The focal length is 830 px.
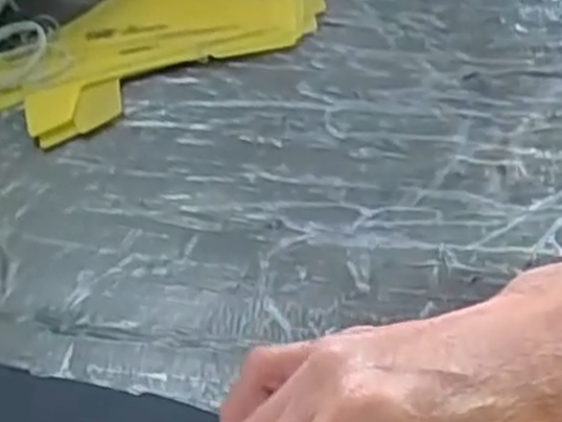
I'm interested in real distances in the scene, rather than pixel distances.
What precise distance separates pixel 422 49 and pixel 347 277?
0.181m

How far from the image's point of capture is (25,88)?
502 mm

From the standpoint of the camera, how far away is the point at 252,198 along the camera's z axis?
0.429 meters

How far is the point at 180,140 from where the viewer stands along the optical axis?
18.44 inches

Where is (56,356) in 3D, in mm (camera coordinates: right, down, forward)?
(-100, 65, 376)

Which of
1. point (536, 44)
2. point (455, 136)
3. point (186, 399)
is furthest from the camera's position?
point (536, 44)

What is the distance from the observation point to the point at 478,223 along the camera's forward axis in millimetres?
400

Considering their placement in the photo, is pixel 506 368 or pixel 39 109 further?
pixel 39 109

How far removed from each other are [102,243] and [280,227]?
89 millimetres

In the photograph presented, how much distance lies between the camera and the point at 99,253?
415 millimetres

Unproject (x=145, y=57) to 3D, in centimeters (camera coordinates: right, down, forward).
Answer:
(-8.3, -9.4, 51.2)

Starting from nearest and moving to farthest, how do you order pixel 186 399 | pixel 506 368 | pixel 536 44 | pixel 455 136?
pixel 506 368, pixel 186 399, pixel 455 136, pixel 536 44

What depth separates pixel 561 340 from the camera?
0.773 feet

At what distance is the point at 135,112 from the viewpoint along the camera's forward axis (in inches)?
19.12

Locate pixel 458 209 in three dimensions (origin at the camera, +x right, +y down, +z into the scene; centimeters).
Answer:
(8.8, -0.1, 40.9)

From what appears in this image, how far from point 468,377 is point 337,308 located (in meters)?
0.154

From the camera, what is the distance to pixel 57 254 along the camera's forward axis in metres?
0.419

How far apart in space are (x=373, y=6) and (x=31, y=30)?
0.221m

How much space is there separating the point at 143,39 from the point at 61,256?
0.171m

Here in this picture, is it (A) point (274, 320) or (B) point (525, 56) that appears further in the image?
(B) point (525, 56)

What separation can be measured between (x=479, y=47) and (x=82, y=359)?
0.293 metres

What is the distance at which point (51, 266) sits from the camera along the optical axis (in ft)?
1.356

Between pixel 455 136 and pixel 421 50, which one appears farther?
pixel 421 50
